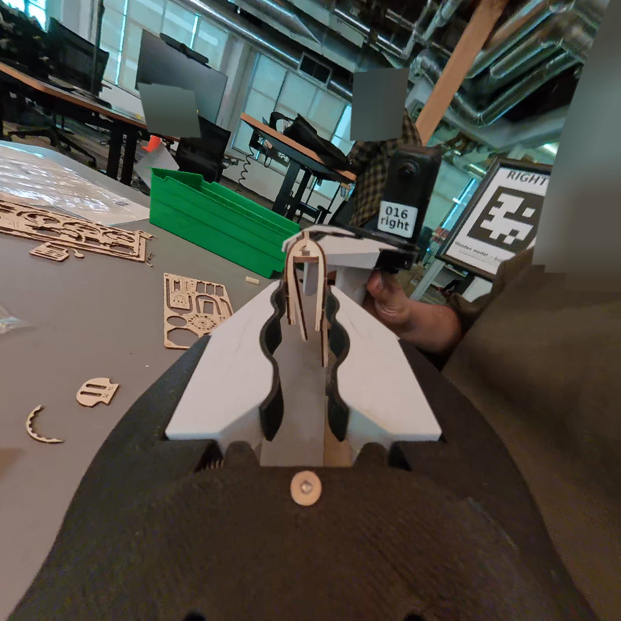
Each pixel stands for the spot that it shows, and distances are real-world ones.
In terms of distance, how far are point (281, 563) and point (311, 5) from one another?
17.364 feet

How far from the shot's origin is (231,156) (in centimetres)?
462.5

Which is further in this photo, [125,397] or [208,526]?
[125,397]

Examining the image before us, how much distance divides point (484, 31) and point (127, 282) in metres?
3.295

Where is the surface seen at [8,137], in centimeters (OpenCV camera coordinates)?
(-269.8, -154.3, 233.0)

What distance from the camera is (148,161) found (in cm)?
276.4

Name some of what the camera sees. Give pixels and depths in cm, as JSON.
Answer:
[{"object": "table", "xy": [136, 317], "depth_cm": 28.7}, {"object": "green bin", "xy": [215, 218], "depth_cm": 50.2}]

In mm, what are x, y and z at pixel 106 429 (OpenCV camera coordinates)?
(-144, 84, 185)

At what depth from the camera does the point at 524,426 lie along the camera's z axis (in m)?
0.209

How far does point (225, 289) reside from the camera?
0.435 meters

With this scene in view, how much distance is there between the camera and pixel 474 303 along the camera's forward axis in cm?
37.1

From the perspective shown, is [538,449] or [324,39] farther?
[324,39]

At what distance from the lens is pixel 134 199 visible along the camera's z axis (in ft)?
1.949

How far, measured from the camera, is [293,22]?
3.881m

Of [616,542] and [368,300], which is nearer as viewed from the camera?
[616,542]

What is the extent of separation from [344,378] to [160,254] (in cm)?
45.5

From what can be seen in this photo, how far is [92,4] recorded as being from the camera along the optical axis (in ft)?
15.603

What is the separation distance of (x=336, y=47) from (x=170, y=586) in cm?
568.1
